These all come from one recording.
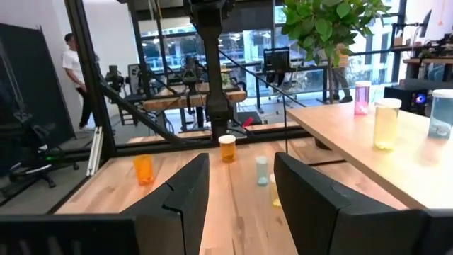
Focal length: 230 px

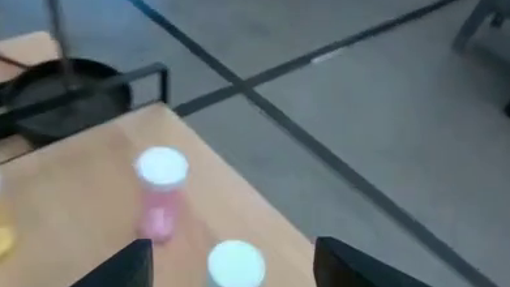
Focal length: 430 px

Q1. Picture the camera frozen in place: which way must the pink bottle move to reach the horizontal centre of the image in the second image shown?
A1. right

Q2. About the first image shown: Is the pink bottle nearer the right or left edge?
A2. right

